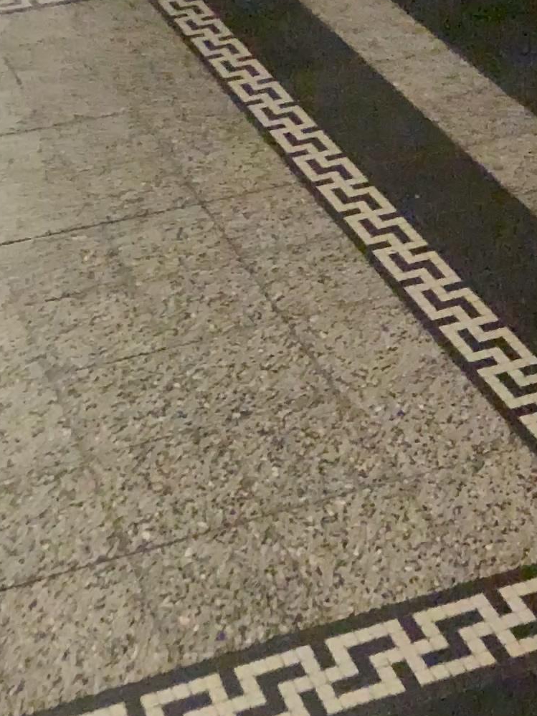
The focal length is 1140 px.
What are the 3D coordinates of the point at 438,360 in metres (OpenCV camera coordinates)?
(0.27, 0.01, 1.83)

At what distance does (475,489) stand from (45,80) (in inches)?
59.7

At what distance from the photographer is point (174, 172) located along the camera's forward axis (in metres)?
2.29

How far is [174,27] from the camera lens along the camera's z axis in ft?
9.35

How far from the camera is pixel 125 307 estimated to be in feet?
6.33

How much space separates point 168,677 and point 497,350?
81 cm

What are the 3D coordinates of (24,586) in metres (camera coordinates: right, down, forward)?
(-0.32, 0.30, 1.45)

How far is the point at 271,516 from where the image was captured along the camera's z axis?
1553 millimetres

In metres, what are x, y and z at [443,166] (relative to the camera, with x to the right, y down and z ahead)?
(0.34, -0.37, 2.31)

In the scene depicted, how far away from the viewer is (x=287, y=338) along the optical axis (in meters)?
1.87

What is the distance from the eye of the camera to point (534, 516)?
1564mm

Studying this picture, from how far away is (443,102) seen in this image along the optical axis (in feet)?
8.31

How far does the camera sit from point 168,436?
1676 mm

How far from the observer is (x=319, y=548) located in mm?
1508
